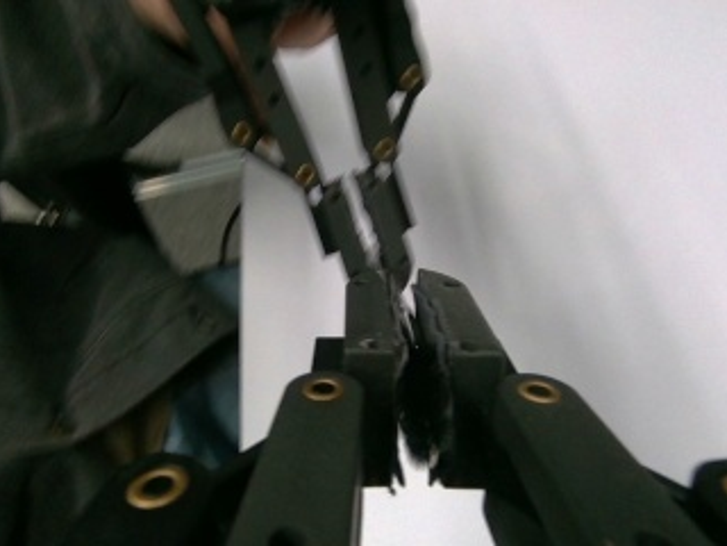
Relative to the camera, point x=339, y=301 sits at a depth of 27.2 cm.
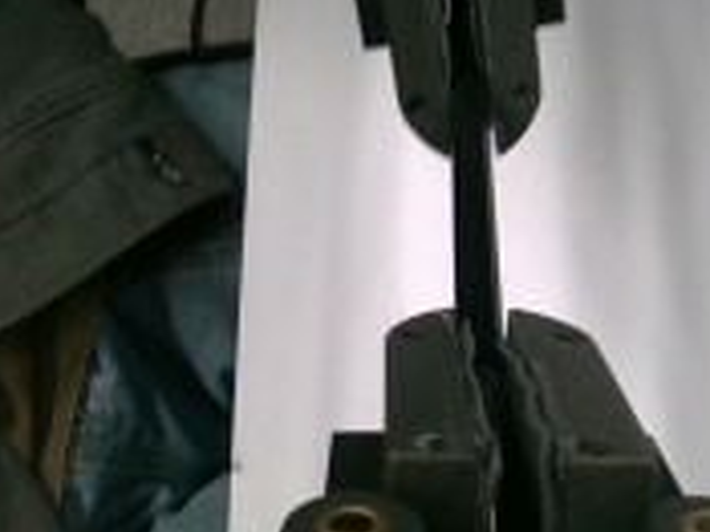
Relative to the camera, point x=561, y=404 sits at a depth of 8.2 cm.
